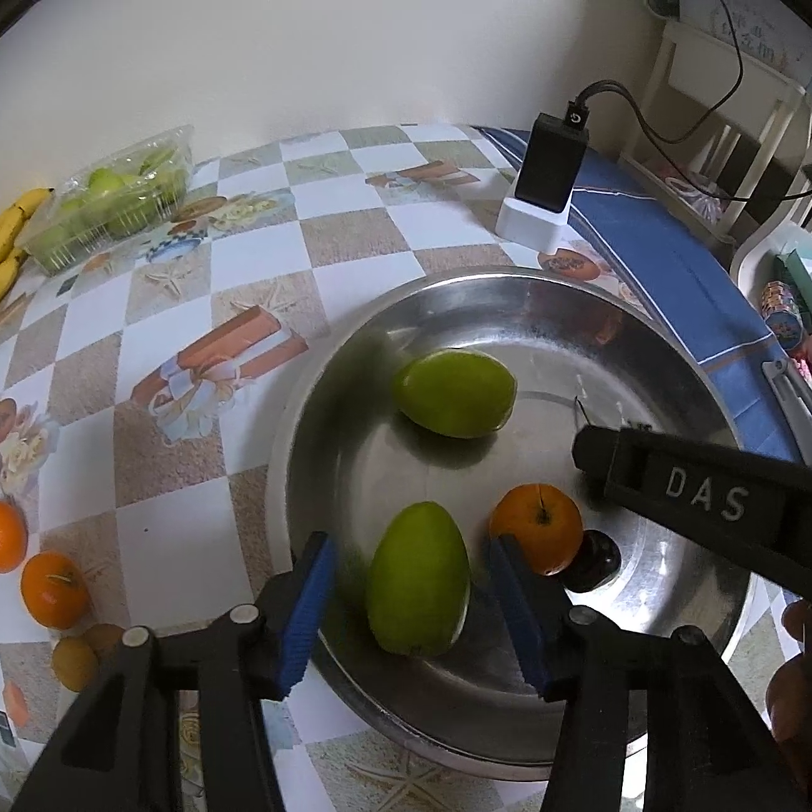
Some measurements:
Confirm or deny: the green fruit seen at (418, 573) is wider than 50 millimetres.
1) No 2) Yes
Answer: 1)
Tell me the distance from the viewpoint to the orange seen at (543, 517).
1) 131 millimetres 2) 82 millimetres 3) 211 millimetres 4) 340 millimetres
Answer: 1)
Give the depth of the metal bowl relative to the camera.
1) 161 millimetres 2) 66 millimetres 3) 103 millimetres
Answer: 1)
